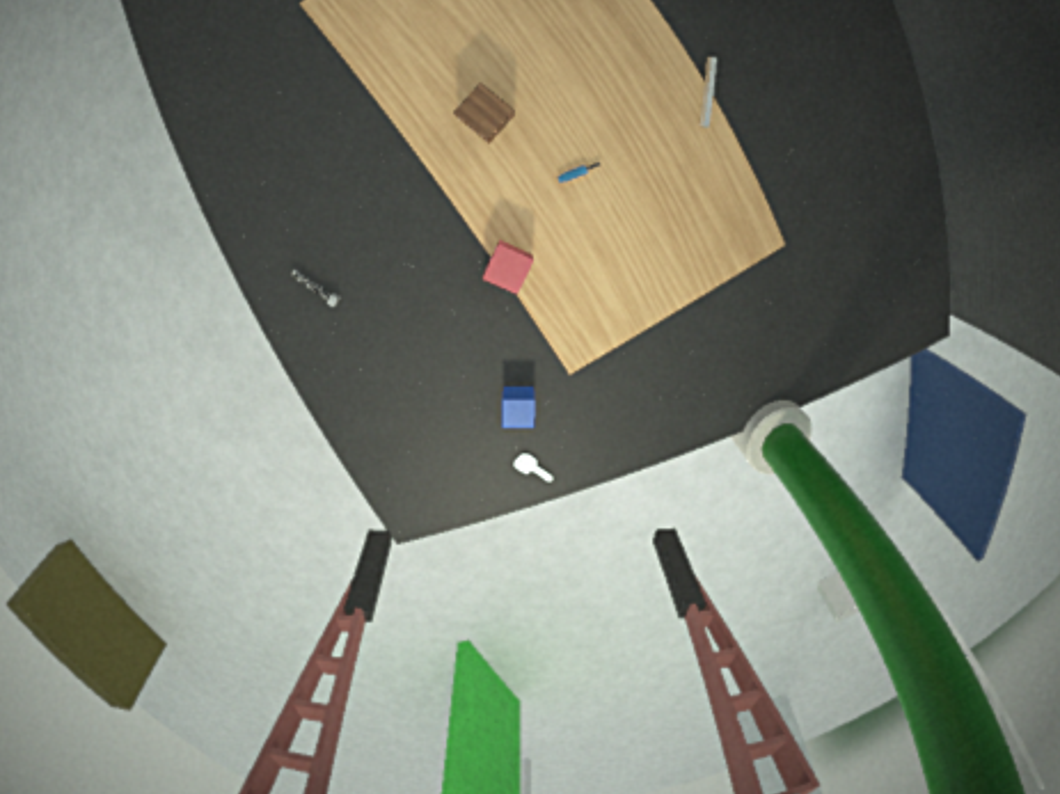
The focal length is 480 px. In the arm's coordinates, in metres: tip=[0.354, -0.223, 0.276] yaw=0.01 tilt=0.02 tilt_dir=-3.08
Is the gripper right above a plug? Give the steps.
Plug: at (575, 172)
Where the gripper would land: (515, 307)
Gap right in the image ≈ 0.051 m
Gap up in the image ≈ 0.127 m
Image right, in the arm's axes = (cos(yaw), sin(yaw)) = (cos(0.01), sin(0.01)) = (1.000, 0.010)
Image up, in the arm's axes = (-sin(yaw), cos(yaw)) = (-0.010, 1.000)
Move = gap right * image right + gap up * image up = 0.051 * (1.000, 0.010) + 0.127 * (-0.010, 1.000) = (0.050, 0.128) m
Goal = tip + move = (0.354, -0.223) + (0.050, 0.128) = (0.404, -0.095) m
Length of the move = sqrt(0.050^2 + 0.128^2) = 0.137 m
Lined up (within 0.02 m)? 0.137 >= 0.02, so no
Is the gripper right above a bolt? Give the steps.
Bolt: at (314, 287)
Where the gripper would land: (515, 307)
Gap right in the image ≈ -0.191 m
Gap up in the image ≈ 0.026 m
Image right, in the arm's axes = (cos(yaw), sin(yaw)) = (cos(0.01), sin(0.01)) = (1.000, 0.010)
Image up, in the arm's axes = (-sin(yaw), cos(yaw)) = (-0.010, 1.000)
Move = gap right * image right + gap up * image up = -0.191 * (1.000, 0.010) + 0.026 * (-0.010, 1.000) = (-0.191, 0.024) m
Goal = tip + move = (0.354, -0.223) + (-0.191, 0.024) = (0.163, -0.199) m
Length of the move = sqrt((-0.191)^2 + 0.024^2) = 0.193 m
Lined up (within 0.02 m)? 0.193 >= 0.02, so no
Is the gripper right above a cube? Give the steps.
Cube: at (518, 406)
Where the gripper would land: (515, 307)
Gap right in the image ≈ 0.004 m
Gap up in the image ≈ -0.088 m
Image right, in the arm's axes = (cos(yaw), sin(yaw)) = (cos(0.01), sin(0.01)) = (1.000, 0.010)
Image up, in the arm's axes = (-sin(yaw), cos(yaw)) = (-0.010, 1.000)
Move = gap right * image right + gap up * image up = 0.004 * (1.000, 0.010) + (-0.088) * (-0.010, 1.000) = (0.005, -0.088) m
Goal = tip + move = (0.354, -0.223) + (0.005, -0.088) = (0.359, -0.311) m
Length of the move = sqrt(0.005^2 + (-0.088)^2) = 0.088 m
Lined up (within 0.02 m)? 0.088 >= 0.02, so no
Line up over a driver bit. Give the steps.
Driver bit: at (708, 92)
Where the gripper would land: (515, 307)
Gap right in the image ≈ 0.172 m
Gap up in the image ≈ 0.214 m
Image right, in the arm's axes = (cos(yaw), sin(yaw)) = (cos(0.01), sin(0.01)) = (1.000, 0.010)
Image up, in the arm's axes = (-sin(yaw), cos(yaw)) = (-0.010, 1.000)
Move = gap right * image right + gap up * image up = 0.172 * (1.000, 0.010) + 0.214 * (-0.010, 1.000) = (0.170, 0.216) m
Goal = tip + move = (0.354, -0.223) + (0.170, 0.216) = (0.524, -0.007) m
Length of the move = sqrt(0.170^2 + 0.216^2) = 0.275 m
Lined up already (within 0.02 m)? 0.275 >= 0.02, so no
